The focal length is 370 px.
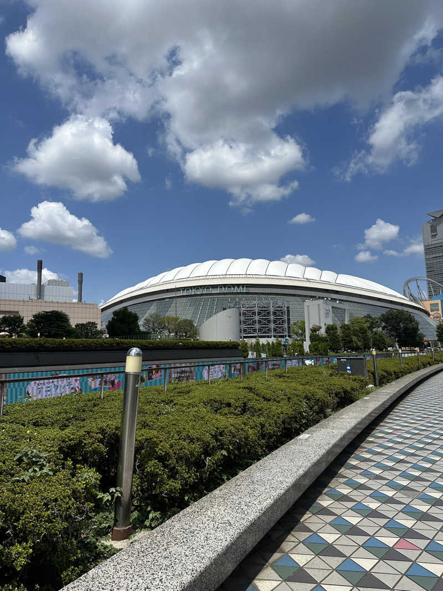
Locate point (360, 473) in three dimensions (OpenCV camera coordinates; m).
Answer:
(1.80, 2.31, 4.75)

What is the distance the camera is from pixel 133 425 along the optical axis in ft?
9.03

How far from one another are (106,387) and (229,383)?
2399mm

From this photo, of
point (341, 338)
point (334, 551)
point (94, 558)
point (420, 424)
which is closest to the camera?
point (94, 558)

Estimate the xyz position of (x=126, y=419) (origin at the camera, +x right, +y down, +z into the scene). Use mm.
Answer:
(-708, 920, 2734)

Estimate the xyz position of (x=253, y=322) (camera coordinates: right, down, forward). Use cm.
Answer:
(511, 428, 5791)

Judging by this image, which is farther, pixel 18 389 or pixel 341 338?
pixel 341 338

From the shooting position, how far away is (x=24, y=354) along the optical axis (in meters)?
17.1

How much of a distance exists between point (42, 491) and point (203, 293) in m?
59.0

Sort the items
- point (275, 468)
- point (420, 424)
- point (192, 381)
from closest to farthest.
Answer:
point (275, 468) < point (420, 424) < point (192, 381)

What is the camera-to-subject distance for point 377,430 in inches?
285

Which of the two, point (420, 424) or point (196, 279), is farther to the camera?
point (196, 279)

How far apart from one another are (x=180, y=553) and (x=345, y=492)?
8.68ft

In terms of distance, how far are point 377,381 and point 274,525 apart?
1011 centimetres

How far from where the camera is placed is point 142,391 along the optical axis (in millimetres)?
6566

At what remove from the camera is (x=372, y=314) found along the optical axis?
6444 cm

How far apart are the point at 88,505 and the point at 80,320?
6919 centimetres

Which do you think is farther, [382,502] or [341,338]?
[341,338]

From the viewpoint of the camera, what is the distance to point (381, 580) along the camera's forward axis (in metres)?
2.55

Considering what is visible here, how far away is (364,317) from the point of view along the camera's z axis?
55.9m

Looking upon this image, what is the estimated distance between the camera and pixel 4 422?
12.2ft

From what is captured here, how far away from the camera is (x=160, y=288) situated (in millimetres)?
65188

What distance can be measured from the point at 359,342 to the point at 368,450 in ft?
131
